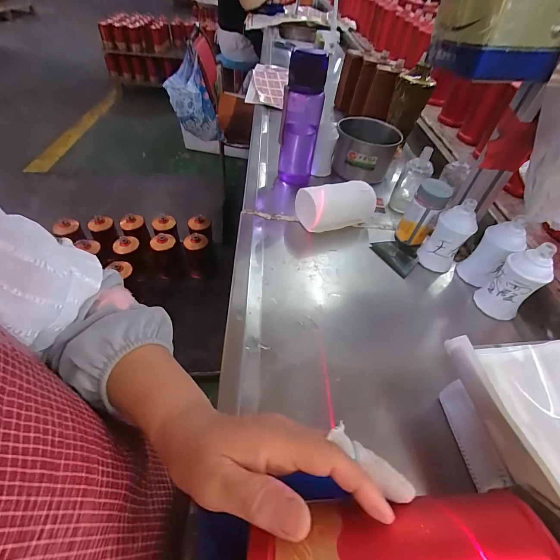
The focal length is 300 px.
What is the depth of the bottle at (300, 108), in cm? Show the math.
Endpoints: (310, 48), (292, 185)
Actual span ≈ 26.8 cm
Apparent span = √((310 − 292)² + (185 − 48)²) = 138 px
Distance = focal length × actual span / apparent span = 300 × 26.8 / 138 = 58.3 cm
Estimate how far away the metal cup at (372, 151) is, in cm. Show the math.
Endpoints: (336, 143), (401, 143)
Actual span ≈ 14.5 cm
Apparent span = 401 − 336 = 65 px
Distance = focal length × actual span / apparent span = 300 × 14.5 / 65 = 66.9 cm
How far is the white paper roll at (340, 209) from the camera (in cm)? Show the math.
Endpoints: (294, 211), (376, 199)
Actual span ≈ 14.9 cm
Apparent span = √((376 − 294)² + (211 − 199)²) = 83 px
Distance = focal length × actual span / apparent span = 300 × 14.9 / 83 = 53.9 cm
